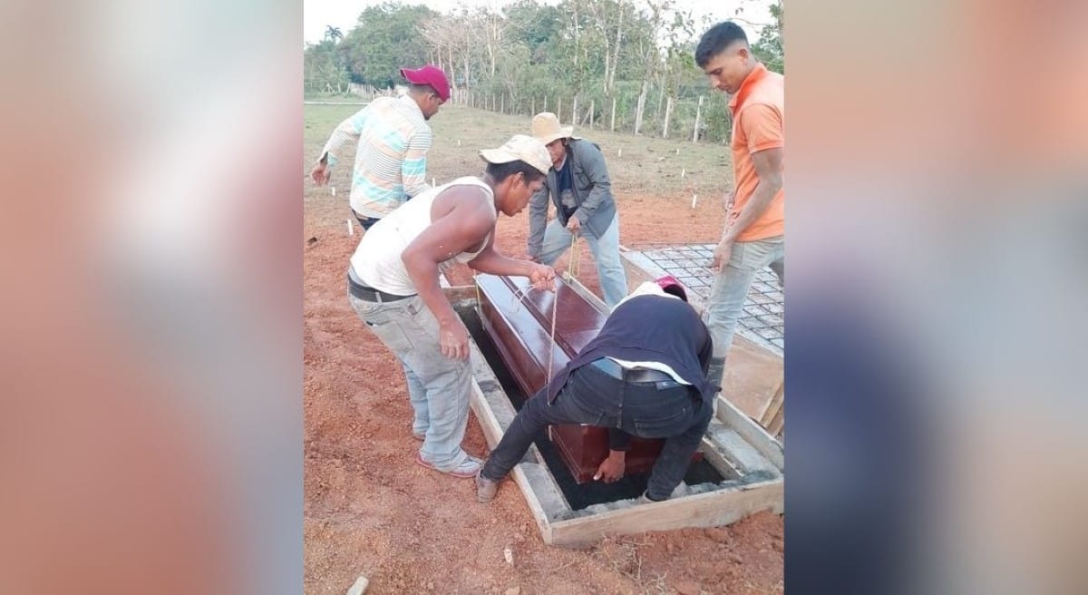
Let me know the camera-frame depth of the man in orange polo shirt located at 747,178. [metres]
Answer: 4.20m
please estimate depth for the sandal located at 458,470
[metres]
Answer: 3.96m
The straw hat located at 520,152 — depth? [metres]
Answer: 3.60m
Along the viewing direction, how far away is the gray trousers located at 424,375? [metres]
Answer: 3.83m
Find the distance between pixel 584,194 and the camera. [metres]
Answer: 5.89m
